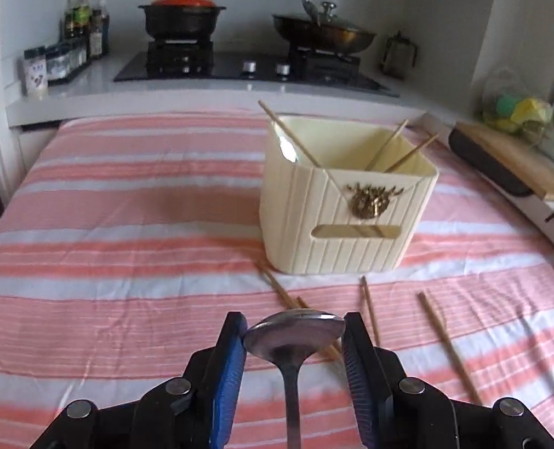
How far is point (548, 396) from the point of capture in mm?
239

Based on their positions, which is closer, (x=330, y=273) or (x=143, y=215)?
(x=330, y=273)

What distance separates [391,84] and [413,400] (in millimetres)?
1165

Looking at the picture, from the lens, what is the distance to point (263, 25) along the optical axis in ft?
3.617

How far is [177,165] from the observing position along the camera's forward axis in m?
0.496

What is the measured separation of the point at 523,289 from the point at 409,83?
39.54 inches

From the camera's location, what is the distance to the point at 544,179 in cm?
53.6

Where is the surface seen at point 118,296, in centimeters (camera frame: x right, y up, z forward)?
(-15.2, -6.8, 29.3)

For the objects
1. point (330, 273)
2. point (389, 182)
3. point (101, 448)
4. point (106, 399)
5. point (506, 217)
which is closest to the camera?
point (101, 448)

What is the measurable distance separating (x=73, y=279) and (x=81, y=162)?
26.2 cm

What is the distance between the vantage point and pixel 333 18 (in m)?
0.883

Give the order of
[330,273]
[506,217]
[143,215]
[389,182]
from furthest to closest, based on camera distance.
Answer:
1. [506,217]
2. [143,215]
3. [330,273]
4. [389,182]

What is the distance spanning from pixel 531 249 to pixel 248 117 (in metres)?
0.612

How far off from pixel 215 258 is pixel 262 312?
0.083m

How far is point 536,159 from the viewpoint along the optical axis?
2.116 feet

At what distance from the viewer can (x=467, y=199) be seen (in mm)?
551

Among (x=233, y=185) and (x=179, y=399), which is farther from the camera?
(x=233, y=185)

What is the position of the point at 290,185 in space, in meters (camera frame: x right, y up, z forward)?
(0.011, 0.035, 0.295)

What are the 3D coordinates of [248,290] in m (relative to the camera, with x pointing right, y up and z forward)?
(-0.028, -0.064, 0.325)

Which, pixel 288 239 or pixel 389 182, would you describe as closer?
pixel 389 182

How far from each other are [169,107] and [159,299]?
0.491 meters

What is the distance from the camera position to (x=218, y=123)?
653 millimetres

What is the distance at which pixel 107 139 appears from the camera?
55.0 centimetres
